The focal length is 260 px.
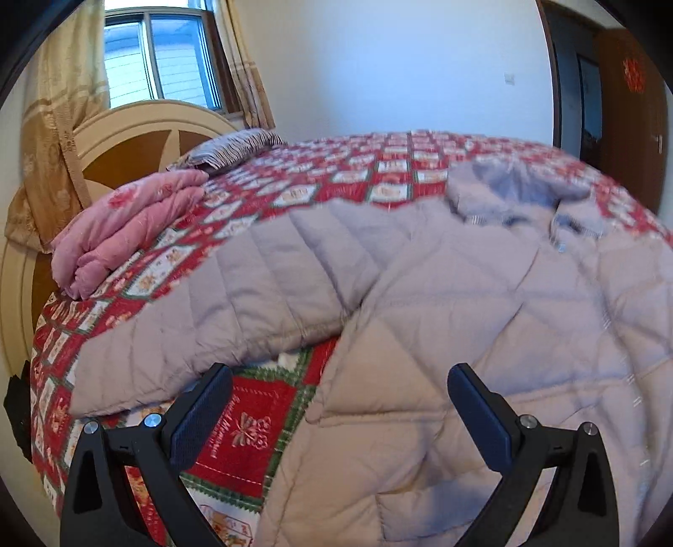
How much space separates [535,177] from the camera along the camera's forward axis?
0.990 ft

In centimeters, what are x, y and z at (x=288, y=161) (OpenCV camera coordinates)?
(-19.0, -48.1, 87.7)

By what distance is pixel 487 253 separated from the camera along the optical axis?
218mm

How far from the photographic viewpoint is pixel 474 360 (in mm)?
140

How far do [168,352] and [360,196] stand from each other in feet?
1.311

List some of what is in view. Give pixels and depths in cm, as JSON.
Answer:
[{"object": "bed", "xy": [379, 168], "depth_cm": 59.1}]

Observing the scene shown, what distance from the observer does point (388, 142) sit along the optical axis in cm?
89.2

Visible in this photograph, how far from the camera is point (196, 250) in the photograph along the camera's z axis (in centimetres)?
41.5

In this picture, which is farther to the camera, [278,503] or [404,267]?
[404,267]

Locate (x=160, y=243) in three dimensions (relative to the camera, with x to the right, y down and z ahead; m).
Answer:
(-0.408, -0.107, 0.484)

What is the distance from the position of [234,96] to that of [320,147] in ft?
3.593

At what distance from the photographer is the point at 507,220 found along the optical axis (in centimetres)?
27.5

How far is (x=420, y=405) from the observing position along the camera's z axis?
0.129 m

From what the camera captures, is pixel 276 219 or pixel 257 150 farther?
pixel 257 150

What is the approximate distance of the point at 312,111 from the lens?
178.2cm

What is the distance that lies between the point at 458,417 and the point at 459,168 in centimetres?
35.0

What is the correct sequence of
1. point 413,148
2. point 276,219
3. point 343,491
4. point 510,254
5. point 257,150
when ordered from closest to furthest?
point 343,491, point 510,254, point 276,219, point 413,148, point 257,150

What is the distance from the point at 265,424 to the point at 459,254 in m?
0.216
